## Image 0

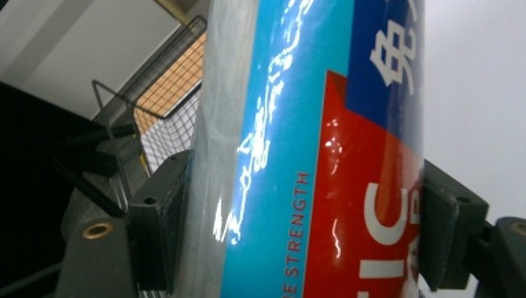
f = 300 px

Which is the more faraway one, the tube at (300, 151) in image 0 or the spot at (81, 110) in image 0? The spot at (81, 110) in image 0.
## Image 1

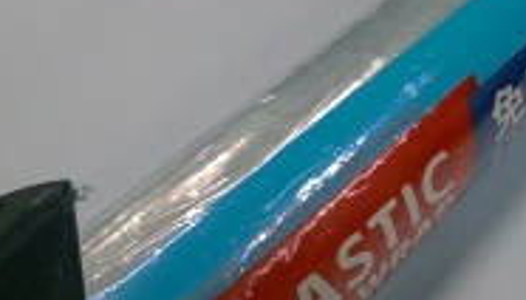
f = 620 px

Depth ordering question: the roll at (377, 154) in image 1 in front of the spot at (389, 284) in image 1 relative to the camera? Yes.
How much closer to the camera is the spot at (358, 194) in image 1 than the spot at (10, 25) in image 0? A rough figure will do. 36 inches.
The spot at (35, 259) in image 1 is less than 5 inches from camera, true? Yes.
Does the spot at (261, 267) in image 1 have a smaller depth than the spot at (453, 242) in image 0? No.
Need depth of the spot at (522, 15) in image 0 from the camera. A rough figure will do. 10 inches.
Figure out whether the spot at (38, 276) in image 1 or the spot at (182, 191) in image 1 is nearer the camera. The spot at (38, 276) in image 1.
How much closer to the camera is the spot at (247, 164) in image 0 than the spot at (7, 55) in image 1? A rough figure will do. 9 inches.
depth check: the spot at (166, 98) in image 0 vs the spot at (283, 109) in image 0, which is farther The spot at (166, 98) in image 0.
